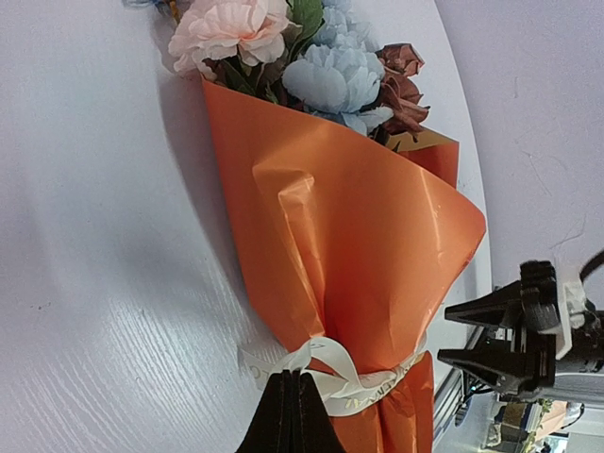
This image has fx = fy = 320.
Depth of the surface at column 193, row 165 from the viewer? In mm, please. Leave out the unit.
187
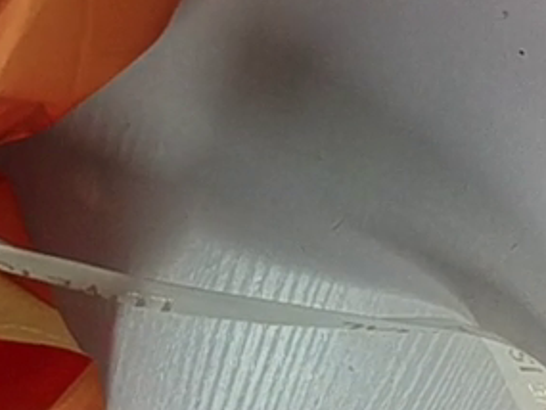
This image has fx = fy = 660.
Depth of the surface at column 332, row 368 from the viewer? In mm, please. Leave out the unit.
218
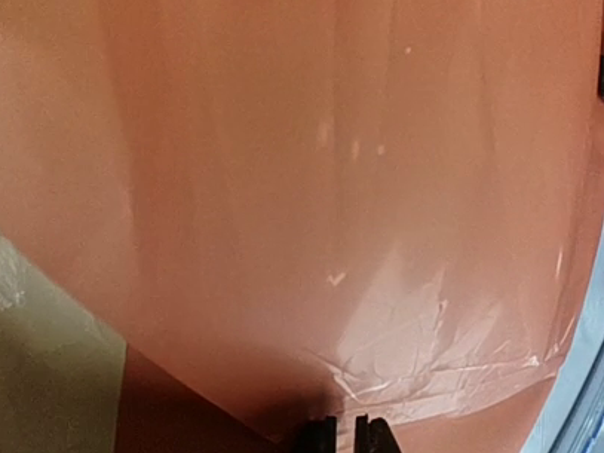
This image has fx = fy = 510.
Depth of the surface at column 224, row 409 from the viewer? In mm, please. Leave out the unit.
83
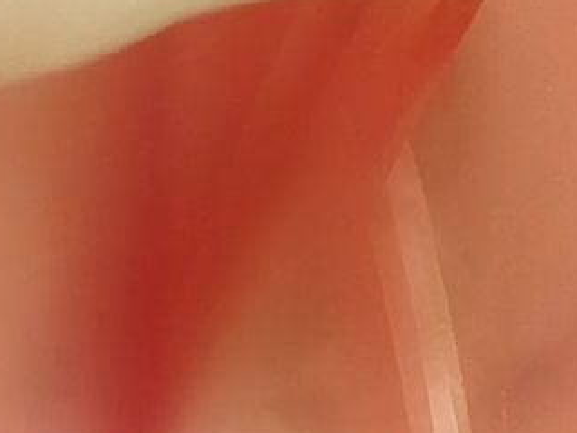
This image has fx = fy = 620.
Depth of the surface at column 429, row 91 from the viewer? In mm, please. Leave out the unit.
159
